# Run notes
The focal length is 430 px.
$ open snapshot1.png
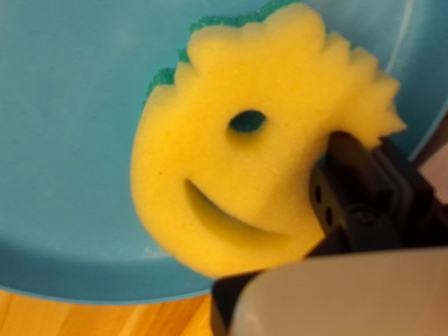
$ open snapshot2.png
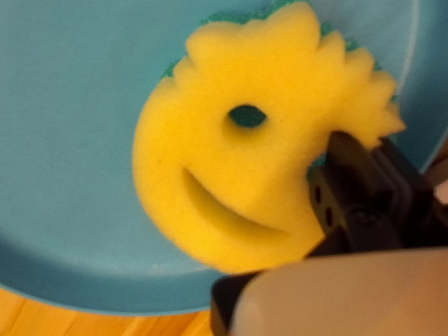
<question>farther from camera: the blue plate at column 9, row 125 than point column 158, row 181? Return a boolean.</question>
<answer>True</answer>
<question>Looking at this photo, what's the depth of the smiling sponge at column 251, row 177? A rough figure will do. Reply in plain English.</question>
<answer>Its depth is about 16 centimeters.</answer>
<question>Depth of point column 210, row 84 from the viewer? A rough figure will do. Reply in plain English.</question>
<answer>14 centimeters from the camera.</answer>
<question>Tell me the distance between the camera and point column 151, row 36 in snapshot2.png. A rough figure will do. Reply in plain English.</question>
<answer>Somewhere near 17 centimeters.</answer>
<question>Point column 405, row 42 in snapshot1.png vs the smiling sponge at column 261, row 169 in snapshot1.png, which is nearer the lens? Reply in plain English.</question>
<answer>I'd say the smiling sponge at column 261, row 169 in snapshot1.png.</answer>
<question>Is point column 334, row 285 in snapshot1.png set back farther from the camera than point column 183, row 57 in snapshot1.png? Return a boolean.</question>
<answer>False</answer>
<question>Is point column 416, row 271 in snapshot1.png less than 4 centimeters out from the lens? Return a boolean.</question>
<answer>False</answer>
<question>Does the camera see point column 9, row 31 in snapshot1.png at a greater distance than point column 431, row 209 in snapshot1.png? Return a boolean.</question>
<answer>True</answer>
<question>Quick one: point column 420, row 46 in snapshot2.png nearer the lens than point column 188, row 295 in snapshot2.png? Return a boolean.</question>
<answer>True</answer>
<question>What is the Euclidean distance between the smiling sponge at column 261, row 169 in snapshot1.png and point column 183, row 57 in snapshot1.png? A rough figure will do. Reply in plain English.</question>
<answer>Roughly 5 centimeters in a straight line.</answer>
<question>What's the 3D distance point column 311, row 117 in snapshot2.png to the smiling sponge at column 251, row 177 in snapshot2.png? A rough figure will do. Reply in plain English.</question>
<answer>3 centimeters or so.</answer>
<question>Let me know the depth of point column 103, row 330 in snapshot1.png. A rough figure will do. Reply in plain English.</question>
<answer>Close to 25 centimeters.</answer>
